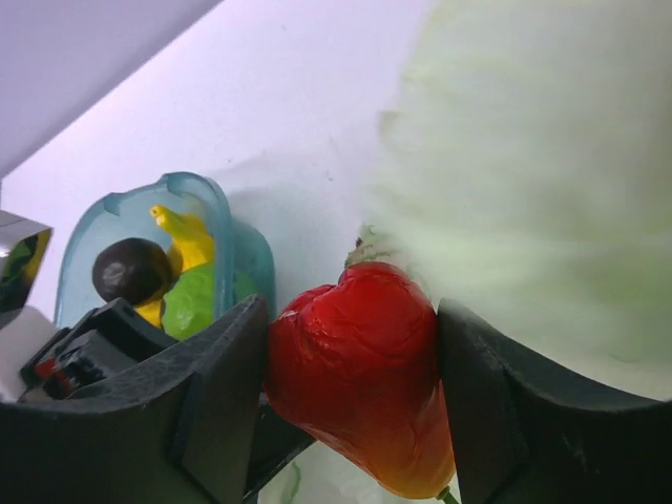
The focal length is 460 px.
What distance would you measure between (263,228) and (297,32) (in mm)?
199

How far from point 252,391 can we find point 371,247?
0.793 feet

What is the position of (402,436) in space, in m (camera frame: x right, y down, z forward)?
(0.019, 0.053, 0.131)

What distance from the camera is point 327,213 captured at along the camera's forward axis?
0.391m

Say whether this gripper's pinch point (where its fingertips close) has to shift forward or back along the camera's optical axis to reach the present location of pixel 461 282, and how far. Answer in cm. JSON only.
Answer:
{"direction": "forward", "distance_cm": 15.5}

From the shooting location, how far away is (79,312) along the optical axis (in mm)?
469

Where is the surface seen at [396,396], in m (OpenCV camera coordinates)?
(0.017, 0.040, 0.127)

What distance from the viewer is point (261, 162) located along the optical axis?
450 millimetres

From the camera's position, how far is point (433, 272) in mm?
319

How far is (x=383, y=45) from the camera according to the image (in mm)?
385

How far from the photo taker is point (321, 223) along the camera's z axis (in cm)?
39.4

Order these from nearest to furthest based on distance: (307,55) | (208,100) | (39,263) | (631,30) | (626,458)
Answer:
(626,458) < (39,263) < (631,30) < (307,55) < (208,100)

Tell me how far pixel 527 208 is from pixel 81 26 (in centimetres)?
55.3

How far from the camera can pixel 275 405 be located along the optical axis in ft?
0.454

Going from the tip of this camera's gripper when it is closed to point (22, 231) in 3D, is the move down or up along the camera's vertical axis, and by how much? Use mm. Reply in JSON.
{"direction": "up", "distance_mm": 26}

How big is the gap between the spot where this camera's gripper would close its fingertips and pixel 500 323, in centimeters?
16.5

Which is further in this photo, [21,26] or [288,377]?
[21,26]

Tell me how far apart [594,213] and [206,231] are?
297mm

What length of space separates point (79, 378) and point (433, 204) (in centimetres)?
24.4

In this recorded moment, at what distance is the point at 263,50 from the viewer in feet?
1.563

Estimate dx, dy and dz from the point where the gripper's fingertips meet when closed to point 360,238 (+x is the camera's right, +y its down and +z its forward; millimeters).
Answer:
(15, -28, 214)

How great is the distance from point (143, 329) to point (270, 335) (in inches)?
4.46

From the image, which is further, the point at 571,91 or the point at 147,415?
the point at 571,91

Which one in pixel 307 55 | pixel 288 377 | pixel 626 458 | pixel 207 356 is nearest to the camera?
pixel 626 458

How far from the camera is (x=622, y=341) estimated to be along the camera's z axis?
0.245 metres

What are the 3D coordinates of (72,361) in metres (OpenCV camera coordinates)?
(-0.099, 0.041, 0.176)

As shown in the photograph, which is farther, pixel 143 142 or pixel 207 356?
pixel 143 142
